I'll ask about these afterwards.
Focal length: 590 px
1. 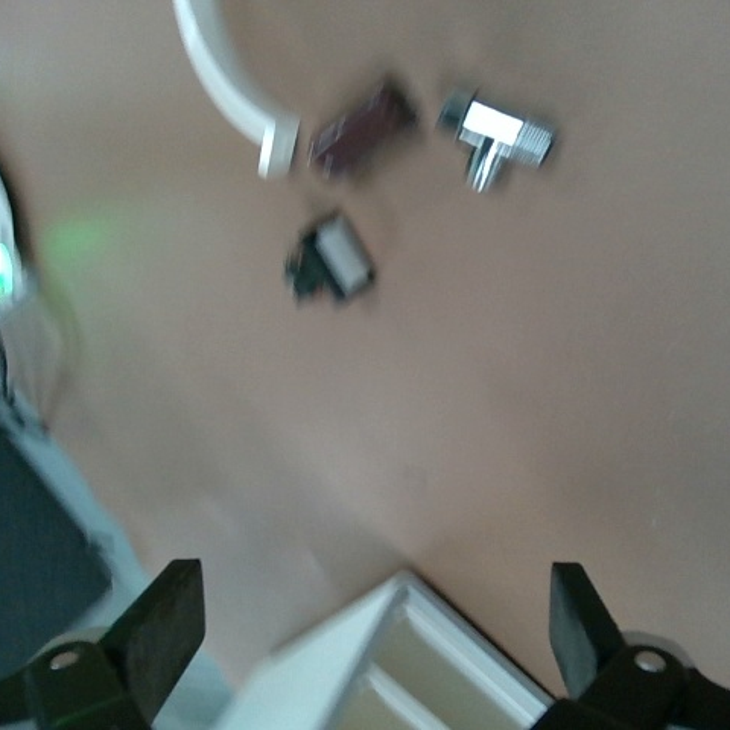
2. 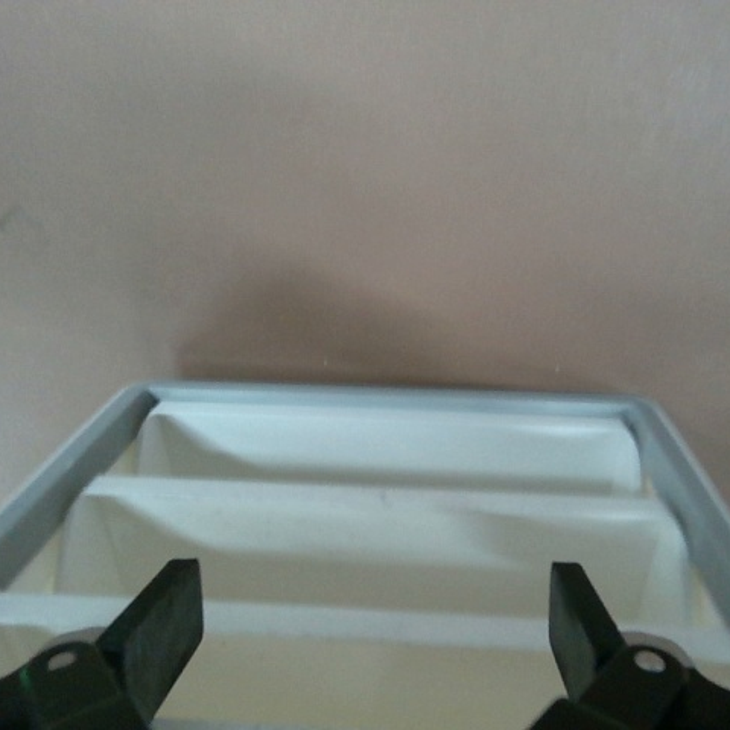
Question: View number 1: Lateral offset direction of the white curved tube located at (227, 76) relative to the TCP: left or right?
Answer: left

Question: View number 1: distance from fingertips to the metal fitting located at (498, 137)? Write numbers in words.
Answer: twenty-three centimetres

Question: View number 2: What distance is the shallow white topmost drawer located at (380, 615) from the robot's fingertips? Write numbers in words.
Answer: three centimetres

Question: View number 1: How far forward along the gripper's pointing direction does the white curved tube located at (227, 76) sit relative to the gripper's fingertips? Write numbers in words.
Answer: twenty-one centimetres

